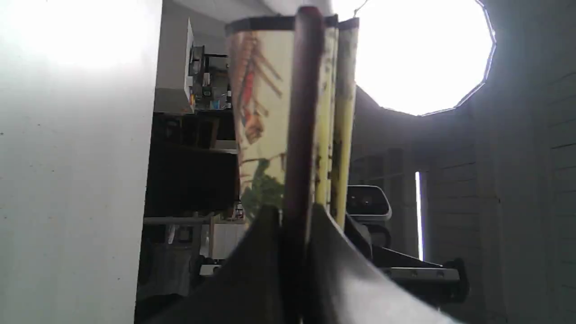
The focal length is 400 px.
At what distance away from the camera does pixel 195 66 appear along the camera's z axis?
2.391m

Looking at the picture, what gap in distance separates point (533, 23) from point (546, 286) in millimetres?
2608

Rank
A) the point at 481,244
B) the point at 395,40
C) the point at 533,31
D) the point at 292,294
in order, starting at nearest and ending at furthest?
the point at 292,294, the point at 395,40, the point at 533,31, the point at 481,244

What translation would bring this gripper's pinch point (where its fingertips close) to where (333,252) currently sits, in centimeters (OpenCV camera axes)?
(0.9, -0.5, -3.4)

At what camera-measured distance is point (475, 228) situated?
184.20 inches

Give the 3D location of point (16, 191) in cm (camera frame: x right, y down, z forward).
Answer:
(-13.0, 2.6, 19.9)

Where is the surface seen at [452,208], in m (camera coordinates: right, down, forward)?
(2.031, 0.840, 4.914)

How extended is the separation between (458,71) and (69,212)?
318.7cm

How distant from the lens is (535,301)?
13.769 feet

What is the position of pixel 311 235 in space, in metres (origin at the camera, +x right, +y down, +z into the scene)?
(0.007, 0.023, 0.096)

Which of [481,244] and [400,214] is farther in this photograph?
[400,214]

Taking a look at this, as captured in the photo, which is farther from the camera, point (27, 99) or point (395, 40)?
point (395, 40)

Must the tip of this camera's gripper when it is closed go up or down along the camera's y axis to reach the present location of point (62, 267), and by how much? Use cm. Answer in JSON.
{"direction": "down", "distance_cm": 5.4}

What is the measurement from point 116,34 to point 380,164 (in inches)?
221.05

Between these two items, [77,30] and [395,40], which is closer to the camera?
[77,30]

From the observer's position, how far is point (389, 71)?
2.977 meters

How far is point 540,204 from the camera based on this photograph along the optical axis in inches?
162.35

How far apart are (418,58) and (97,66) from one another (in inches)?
116.88

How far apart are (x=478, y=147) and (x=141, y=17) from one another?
15.737 feet

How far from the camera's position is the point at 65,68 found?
24.8 centimetres

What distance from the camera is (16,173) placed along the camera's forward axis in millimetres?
198

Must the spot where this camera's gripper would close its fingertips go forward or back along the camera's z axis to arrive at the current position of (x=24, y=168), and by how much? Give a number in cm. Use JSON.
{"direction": "forward", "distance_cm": 8.5}

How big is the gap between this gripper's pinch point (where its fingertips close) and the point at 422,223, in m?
5.527

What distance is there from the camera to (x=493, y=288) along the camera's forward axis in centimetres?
453.3

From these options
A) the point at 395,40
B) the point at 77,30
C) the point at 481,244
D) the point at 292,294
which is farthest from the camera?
the point at 481,244

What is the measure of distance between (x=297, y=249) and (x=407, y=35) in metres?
3.091

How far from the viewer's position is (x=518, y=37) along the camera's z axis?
401.7 centimetres
